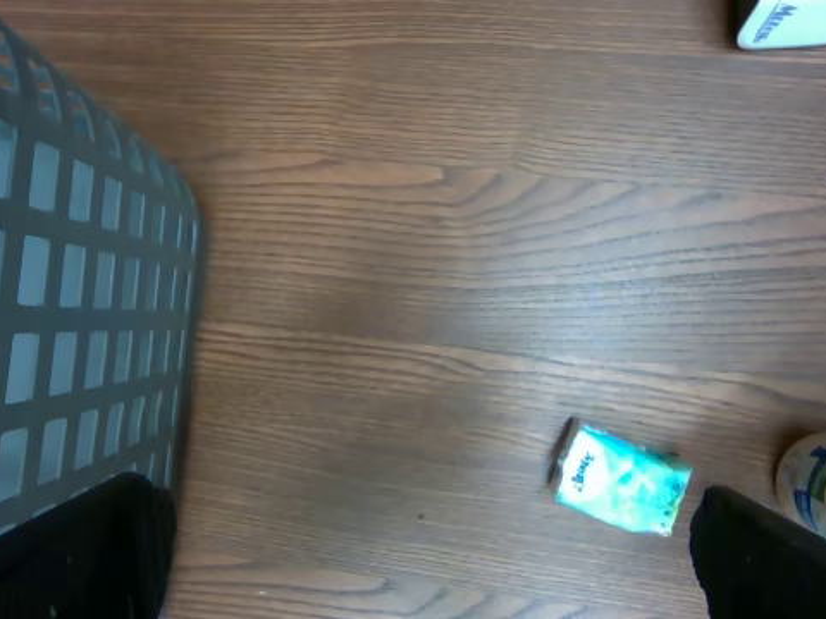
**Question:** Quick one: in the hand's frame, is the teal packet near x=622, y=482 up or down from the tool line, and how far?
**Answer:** Down: 173 millimetres.

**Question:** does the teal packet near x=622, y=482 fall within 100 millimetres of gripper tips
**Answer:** Nope.

